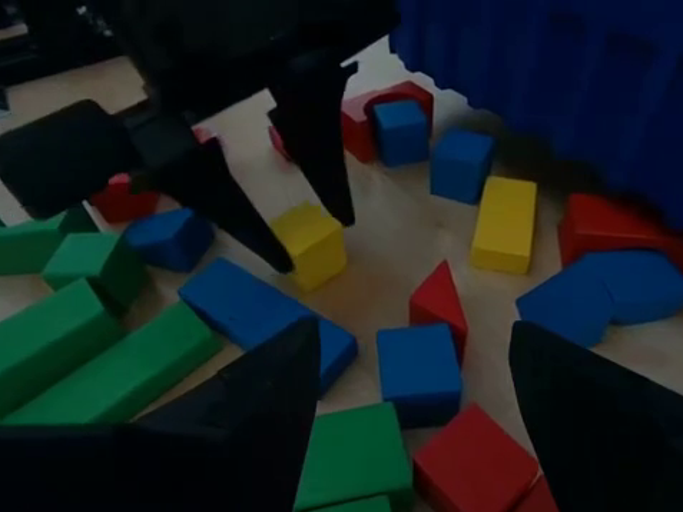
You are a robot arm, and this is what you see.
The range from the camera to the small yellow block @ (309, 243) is 22.6 centimetres.
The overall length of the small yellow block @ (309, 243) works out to 4.1 centimetres.
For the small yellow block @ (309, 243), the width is 2.8 centimetres.
